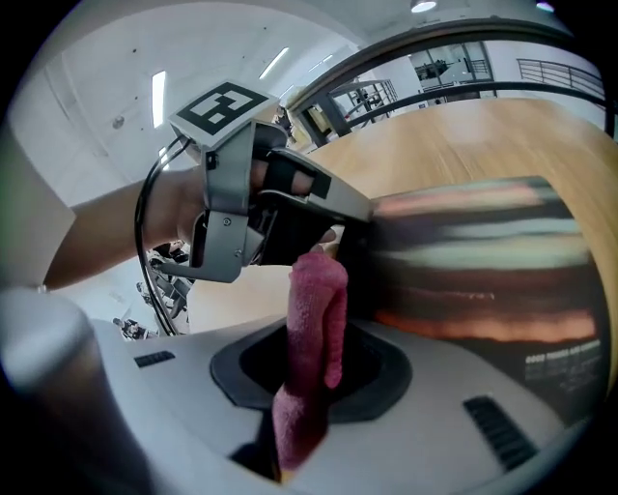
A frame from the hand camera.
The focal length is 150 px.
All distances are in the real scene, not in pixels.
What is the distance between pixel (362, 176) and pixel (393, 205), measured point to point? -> 10.5 cm
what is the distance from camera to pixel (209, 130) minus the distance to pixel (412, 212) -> -5.3 cm
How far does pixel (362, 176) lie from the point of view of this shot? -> 22.7 cm
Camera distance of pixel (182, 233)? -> 11.5 cm
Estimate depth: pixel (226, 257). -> 10.4 cm
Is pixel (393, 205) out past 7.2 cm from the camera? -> Yes
